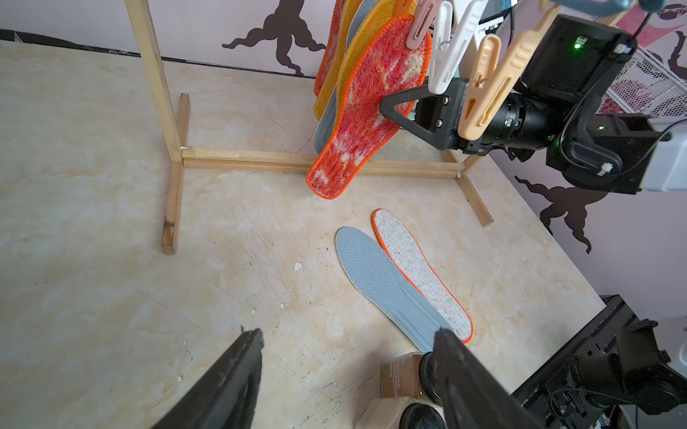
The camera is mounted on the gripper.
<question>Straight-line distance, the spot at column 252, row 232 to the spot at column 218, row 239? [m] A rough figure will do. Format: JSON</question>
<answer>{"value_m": 0.04}</answer>
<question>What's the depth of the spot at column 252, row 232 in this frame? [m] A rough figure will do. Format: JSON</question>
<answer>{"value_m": 0.38}</answer>
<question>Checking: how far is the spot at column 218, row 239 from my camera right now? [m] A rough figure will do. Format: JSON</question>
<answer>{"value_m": 0.36}</answer>
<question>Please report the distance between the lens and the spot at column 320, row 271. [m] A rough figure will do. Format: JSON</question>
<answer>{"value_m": 0.39}</answer>
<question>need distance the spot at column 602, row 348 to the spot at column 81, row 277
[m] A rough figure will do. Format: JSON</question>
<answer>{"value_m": 0.84}</answer>
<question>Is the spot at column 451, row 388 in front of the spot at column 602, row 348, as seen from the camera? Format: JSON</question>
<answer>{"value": true}</answer>
